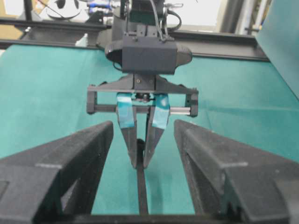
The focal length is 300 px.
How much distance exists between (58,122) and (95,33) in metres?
0.443

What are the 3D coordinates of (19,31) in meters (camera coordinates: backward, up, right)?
(-0.906, 0.255, -0.383)

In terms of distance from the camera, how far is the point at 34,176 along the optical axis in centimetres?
7.5

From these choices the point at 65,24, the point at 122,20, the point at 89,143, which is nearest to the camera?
the point at 89,143

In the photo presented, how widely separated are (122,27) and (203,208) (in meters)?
0.695

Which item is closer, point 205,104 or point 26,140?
point 26,140

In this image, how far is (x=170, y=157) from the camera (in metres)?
0.487

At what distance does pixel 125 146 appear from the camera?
495mm

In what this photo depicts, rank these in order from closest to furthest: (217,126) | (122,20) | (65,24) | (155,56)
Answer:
(155,56)
(217,126)
(122,20)
(65,24)

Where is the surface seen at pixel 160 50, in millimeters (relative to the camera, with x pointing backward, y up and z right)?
(-291, 64, 12)

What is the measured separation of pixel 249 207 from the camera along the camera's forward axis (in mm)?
65

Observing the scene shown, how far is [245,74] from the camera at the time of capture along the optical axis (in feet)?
2.548

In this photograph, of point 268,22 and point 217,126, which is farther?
point 268,22

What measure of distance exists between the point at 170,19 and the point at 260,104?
692 mm

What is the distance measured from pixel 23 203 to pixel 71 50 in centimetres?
75.8

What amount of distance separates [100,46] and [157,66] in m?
0.525

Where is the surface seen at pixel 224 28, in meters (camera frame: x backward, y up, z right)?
(-2.854, 0.830, 0.720)

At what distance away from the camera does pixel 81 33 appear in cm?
88.9

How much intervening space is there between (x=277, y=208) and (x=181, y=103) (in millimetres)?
563

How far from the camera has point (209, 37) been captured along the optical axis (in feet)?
3.141

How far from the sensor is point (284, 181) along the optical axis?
0.072 metres

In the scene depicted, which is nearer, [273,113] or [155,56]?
[155,56]

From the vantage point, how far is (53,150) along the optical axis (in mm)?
93
